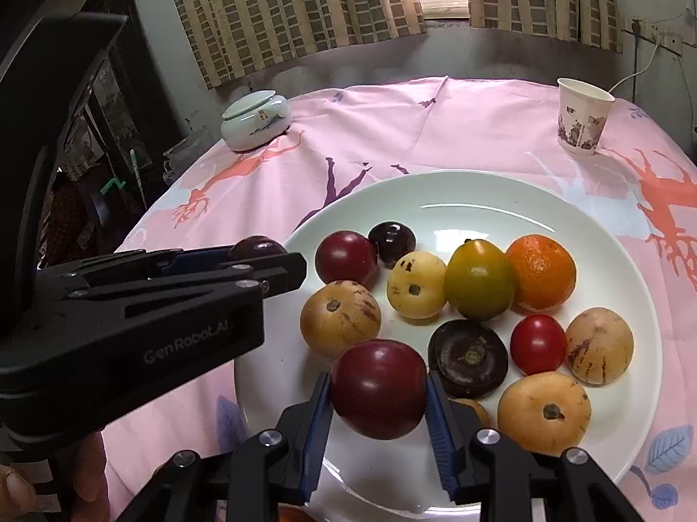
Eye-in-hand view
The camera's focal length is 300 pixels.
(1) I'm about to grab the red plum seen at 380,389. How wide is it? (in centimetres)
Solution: 3.5cm
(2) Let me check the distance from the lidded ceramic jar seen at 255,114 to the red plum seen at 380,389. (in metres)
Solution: 0.510m
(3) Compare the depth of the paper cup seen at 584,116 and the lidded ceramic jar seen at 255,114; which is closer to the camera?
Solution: the paper cup
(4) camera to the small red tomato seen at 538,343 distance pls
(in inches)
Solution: 5.3in
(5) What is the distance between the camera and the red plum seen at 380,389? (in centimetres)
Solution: 10.2cm
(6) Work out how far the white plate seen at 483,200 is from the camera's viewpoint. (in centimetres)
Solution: 21.7cm
